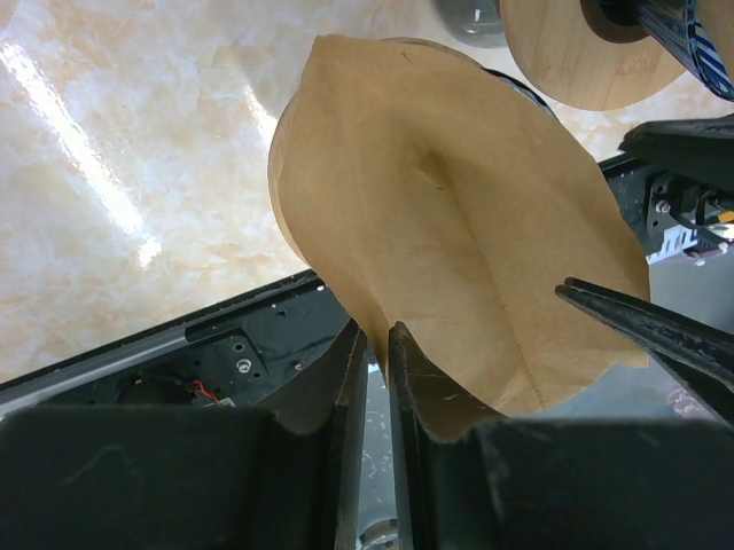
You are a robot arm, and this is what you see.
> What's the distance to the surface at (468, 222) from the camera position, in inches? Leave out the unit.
6.6
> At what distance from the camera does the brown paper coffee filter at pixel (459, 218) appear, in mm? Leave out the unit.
168
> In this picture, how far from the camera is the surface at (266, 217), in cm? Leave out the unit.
35.7
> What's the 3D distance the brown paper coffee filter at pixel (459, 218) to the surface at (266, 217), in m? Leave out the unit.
0.223
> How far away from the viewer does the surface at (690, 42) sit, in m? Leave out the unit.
0.145
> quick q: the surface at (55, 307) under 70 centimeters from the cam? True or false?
true
